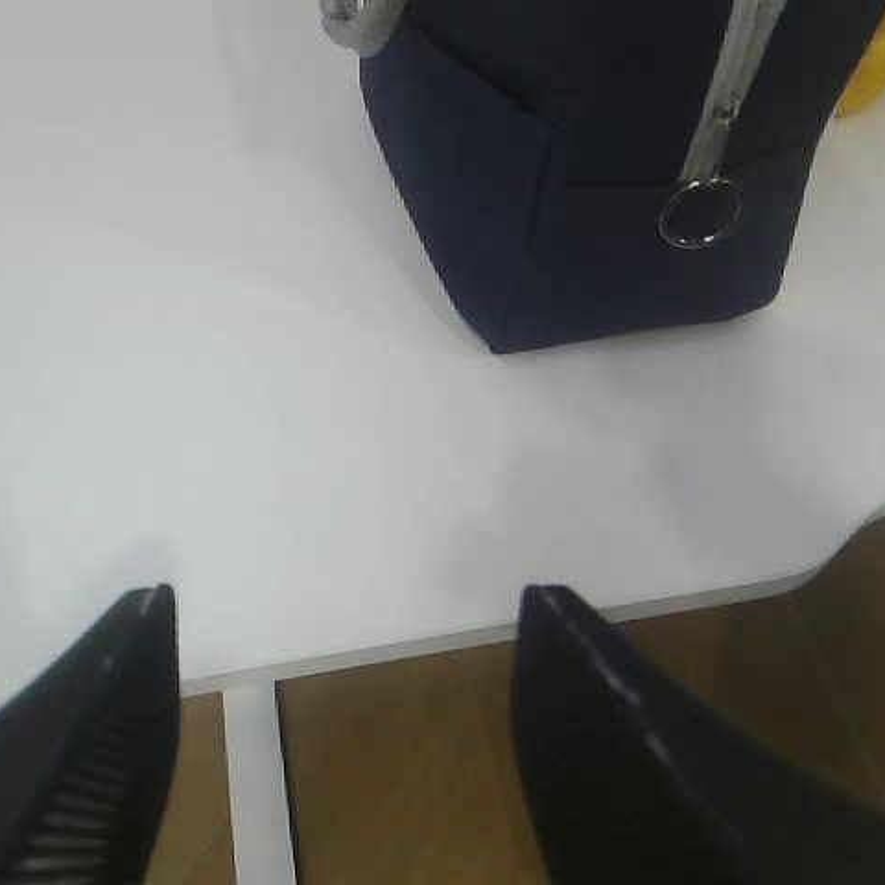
- am i left of the bag at column 598, row 157
- yes
- closest to fingertips? the zipper at column 738, row 74 / the grey webbing handle at column 364, row 37
- the zipper
- Along the tool's pointing axis, how far past the tip is the bag at column 598, row 157? No need to be exact.
- 28 cm
- Which direction, up or down in its own view, must the hand go to point right at the bag at column 598, row 157?
- up
